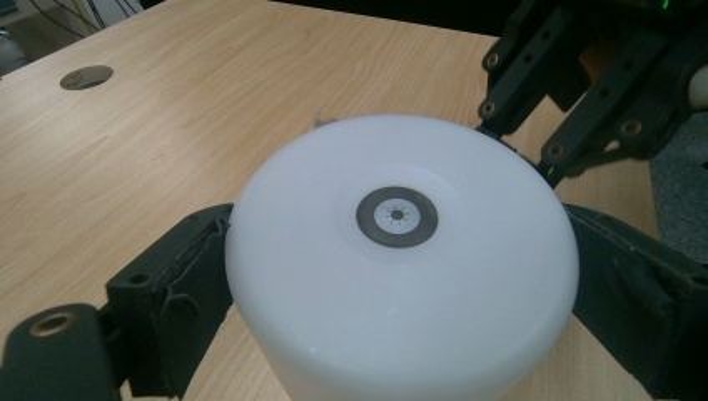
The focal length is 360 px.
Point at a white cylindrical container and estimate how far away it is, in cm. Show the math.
Location: (401, 254)
Endpoints: (227, 258), (576, 258)
Size in the image = 576 − 227 = 349 px
Physical size ≈ 6.9 cm
Distance from the camera = focal length × physical size / size in the image = 360 × 6.9 / 349 = 7.1 cm
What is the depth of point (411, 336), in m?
0.060
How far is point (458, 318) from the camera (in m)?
0.063
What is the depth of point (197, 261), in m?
0.070
